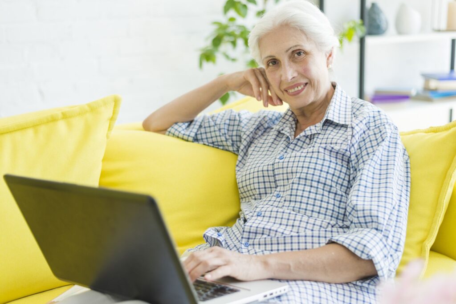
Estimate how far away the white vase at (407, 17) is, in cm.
319.5
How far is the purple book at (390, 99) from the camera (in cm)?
325.0
